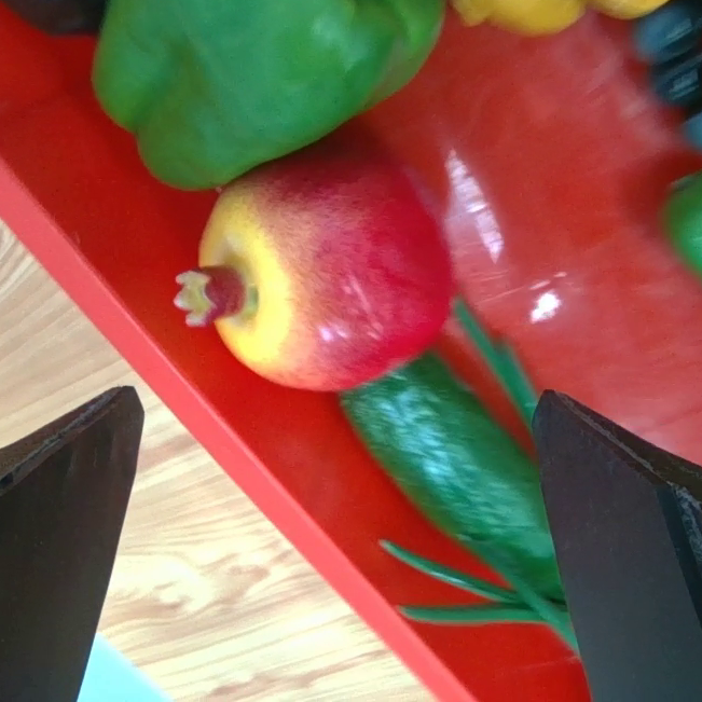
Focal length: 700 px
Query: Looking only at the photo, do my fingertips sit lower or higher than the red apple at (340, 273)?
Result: lower
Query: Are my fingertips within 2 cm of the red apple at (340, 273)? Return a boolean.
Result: false
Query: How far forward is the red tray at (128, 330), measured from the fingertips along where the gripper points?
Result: 4.1 cm
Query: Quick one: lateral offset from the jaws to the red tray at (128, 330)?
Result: left by 5.9 cm
